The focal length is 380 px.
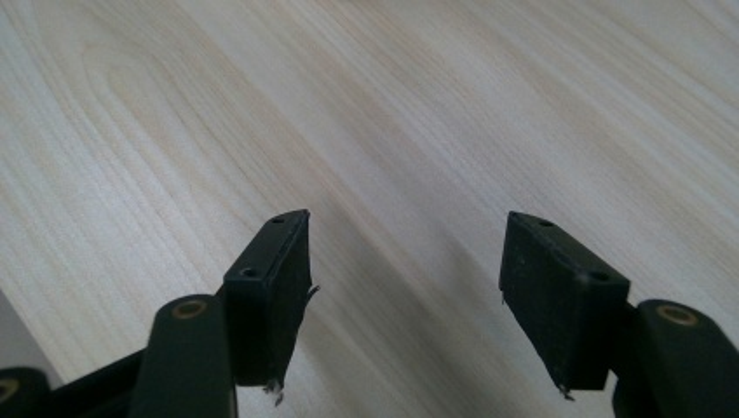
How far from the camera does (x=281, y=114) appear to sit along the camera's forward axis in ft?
0.445

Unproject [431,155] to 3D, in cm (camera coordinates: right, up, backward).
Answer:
(2.2, 1.8, -13.2)

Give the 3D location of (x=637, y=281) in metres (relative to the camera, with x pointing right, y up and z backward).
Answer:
(0.088, -0.024, -0.123)

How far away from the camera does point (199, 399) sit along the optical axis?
1.91 inches

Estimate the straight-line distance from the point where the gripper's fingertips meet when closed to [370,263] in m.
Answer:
0.019

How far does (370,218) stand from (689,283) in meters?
0.107

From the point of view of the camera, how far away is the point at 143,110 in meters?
0.136

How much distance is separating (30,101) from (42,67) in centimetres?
1.4

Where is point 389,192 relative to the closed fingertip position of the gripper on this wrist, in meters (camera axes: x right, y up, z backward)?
(-0.002, 0.012, -0.017)

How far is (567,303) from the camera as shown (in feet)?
0.229

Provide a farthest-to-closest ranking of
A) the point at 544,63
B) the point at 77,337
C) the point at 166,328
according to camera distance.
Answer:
the point at 544,63, the point at 77,337, the point at 166,328

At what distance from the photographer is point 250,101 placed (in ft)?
0.448

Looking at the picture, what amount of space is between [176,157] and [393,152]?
76 mm

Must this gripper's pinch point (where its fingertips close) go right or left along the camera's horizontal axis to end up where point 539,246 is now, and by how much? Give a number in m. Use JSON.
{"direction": "right", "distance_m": 0.027}

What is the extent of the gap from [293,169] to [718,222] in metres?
0.146

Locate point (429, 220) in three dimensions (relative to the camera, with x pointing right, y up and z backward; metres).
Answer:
(0.020, -0.004, -0.128)

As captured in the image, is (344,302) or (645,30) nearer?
(344,302)

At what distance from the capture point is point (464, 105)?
5.37 inches

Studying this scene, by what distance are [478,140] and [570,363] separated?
8.3 centimetres

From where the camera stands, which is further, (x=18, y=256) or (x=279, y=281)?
(x=18, y=256)

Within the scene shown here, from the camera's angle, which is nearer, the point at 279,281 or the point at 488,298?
the point at 279,281

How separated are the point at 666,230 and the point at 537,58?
0.075 meters

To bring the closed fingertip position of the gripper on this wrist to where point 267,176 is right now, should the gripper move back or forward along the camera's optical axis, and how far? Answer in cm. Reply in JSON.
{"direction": "forward", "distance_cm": 1.8}

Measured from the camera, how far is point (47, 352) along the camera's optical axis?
11.9 cm

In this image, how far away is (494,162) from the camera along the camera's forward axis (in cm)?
13.2

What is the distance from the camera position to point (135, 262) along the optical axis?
0.409 feet

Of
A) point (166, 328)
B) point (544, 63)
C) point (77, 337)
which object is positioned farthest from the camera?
point (544, 63)
